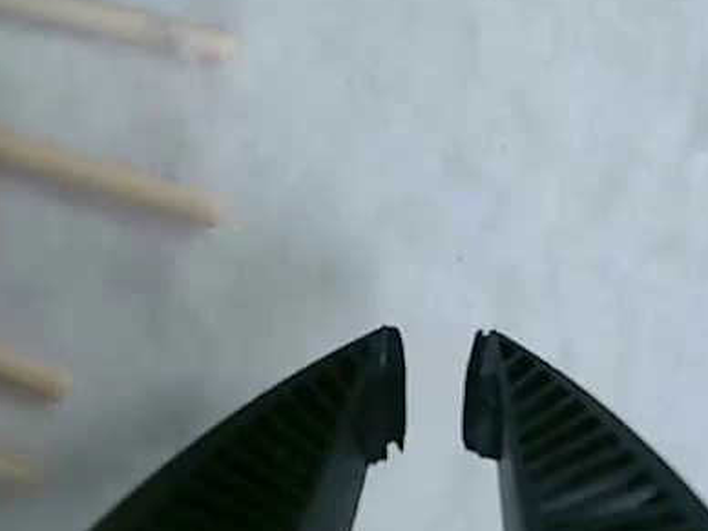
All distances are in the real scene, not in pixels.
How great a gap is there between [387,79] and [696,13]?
0.333 ft

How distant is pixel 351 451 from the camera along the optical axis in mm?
113

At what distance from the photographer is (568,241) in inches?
8.78

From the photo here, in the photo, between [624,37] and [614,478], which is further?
[624,37]

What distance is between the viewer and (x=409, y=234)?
0.700 feet

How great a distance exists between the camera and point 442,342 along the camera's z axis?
214 millimetres

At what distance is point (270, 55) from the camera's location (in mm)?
208

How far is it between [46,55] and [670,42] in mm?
170

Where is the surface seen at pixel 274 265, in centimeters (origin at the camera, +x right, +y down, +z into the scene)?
(-1.9, 0.0, 20.6)

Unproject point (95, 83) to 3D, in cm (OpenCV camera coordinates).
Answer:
(-6.0, -4.3, 20.0)

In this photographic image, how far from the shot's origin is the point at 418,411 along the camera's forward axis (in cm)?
21.3

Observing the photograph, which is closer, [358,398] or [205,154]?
[358,398]

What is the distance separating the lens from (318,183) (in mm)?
209

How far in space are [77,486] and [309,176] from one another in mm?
89

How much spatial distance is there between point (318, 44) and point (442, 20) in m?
0.035

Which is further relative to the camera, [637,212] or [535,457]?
[637,212]

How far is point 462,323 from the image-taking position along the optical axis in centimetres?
21.6

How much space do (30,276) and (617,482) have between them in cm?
14.6

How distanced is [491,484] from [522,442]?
0.115 m

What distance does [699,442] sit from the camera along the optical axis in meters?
0.227

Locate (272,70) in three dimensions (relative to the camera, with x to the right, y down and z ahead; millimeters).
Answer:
(-20, -49, 208)
